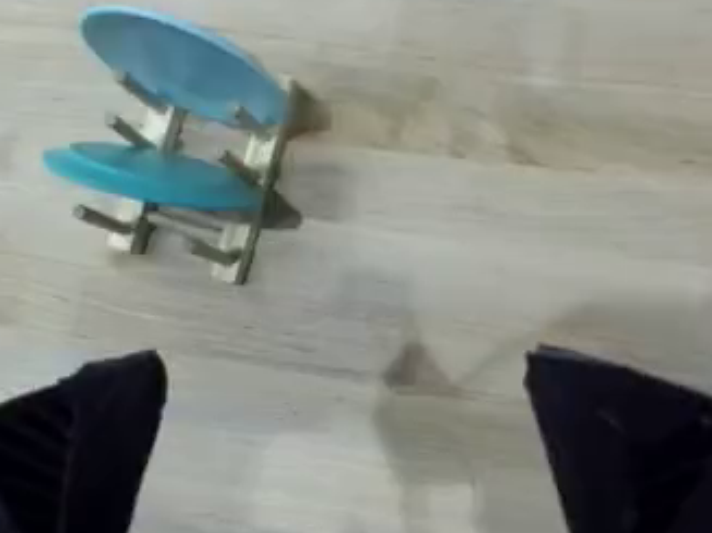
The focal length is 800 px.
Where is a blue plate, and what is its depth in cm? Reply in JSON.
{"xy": [188, 66], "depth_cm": 40.8}
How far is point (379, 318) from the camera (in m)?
0.461
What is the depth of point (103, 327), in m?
0.492
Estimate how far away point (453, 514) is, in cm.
44.7
